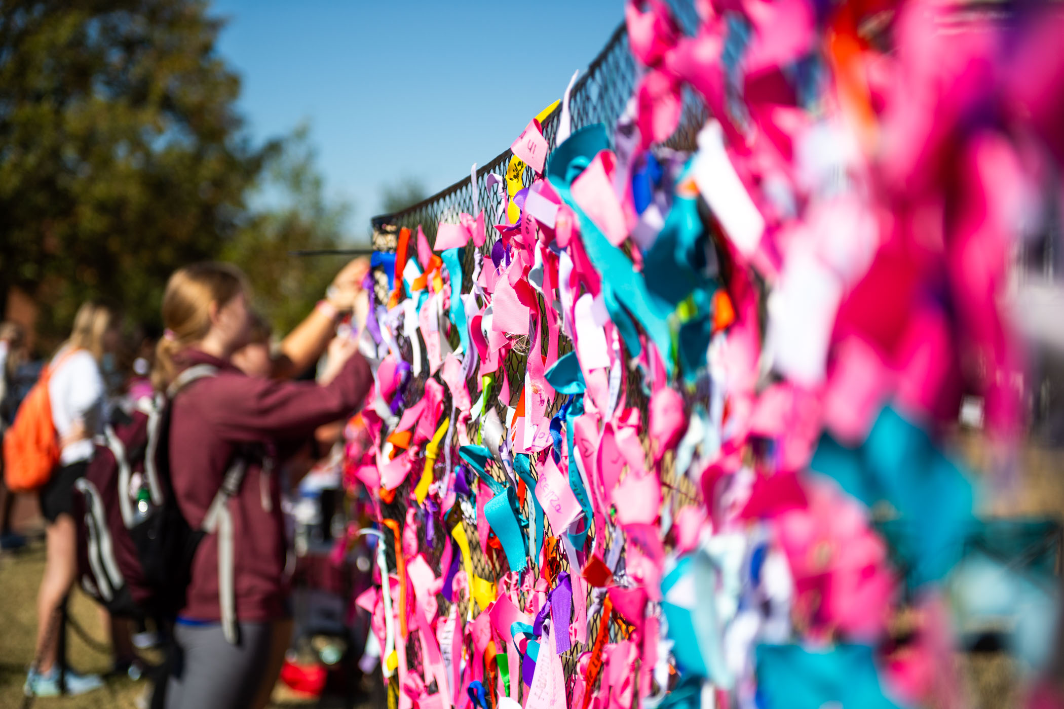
Camera-to-purple ribbon at (x=451, y=574) range?
Options: 1.65 meters | 0.42 meters | 0.83 meters
1.65 meters
Tell me whether the yellow ribbon at (x=430, y=461) is closer to the camera than the sneaker at (x=53, y=682).
Options: No | Yes
Yes
Which of the black backpack at (x=147, y=518) and point (x=1045, y=158) is at the front, depth-wise?
Options: the black backpack at (x=147, y=518) | point (x=1045, y=158)
point (x=1045, y=158)
Need depth of point (x=868, y=294) from the camera.
Options: 0.90 meters | 0.58 meters
0.90 meters
what is distance of point (x=1054, y=94) to the camera
Options: 0.40 meters | 0.87 meters
0.87 meters
Give the depth of point (x=796, y=554) relative to the camera.
Options: 0.45 meters | 1.95 meters | 0.94 meters
0.94 meters
